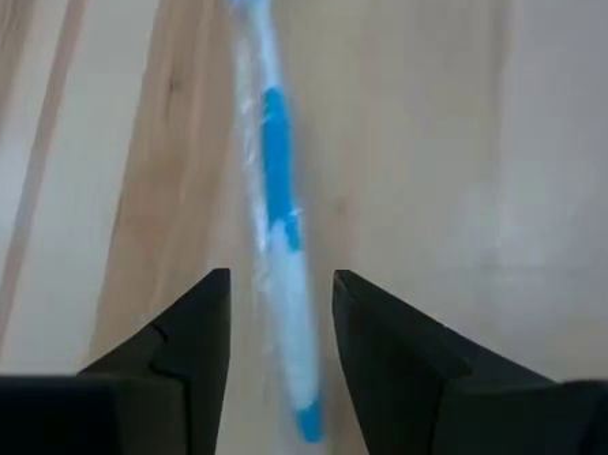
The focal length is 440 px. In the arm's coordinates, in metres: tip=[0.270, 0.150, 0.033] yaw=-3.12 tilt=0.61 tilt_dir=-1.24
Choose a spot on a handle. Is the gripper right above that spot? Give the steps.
Handle: at (277, 224)
Where the gripper would land: (296, 291)
Offset right in the image: about -0.006 m
Offset up in the image: about 0.023 m
Image right, in the arm's axes = (cos(yaw), sin(yaw)) = (cos(-3.12), sin(-3.12)) = (-1.000, -0.022)
Image up, in the arm's axes = (-sin(yaw), cos(yaw)) = (0.022, -1.000)
Move = offset right * image right + offset up * image up = -0.006 * (-1.000, -0.022) + 0.023 * (0.022, -1.000) = (0.007, -0.023) m
Target = tip + move = (0.270, 0.150) + (0.007, -0.023) = (0.277, 0.127) m
Distance to move = sqrt(0.007^2 + (-0.023)^2) = 0.024 m
Lined up (within 0.02 m)? 0.024 >= 0.02, so no
